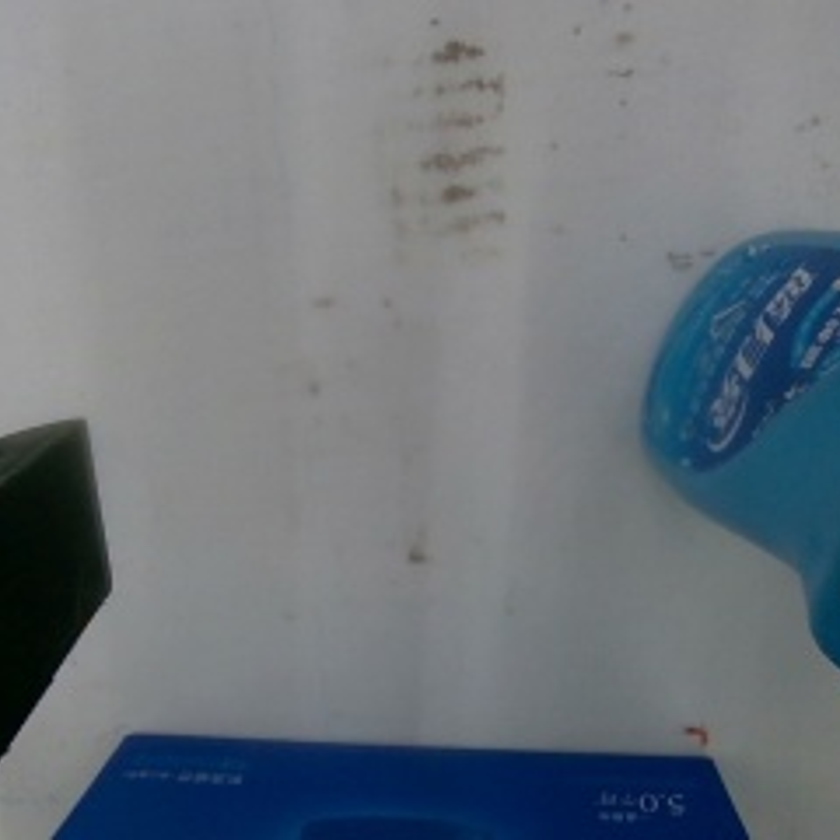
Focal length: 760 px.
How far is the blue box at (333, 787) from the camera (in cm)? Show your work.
Real size ≈ 24.2 cm
Edges: (92, 787), (722, 787)
Size in pixels = 722 − 92 = 630 px
Distance from the camera = focal length × real size ÷ size in pixels = 760 × 24.2 ÷ 630 = 29.2 cm
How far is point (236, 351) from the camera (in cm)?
28.2
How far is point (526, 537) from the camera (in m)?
0.290
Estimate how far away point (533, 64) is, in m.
0.251
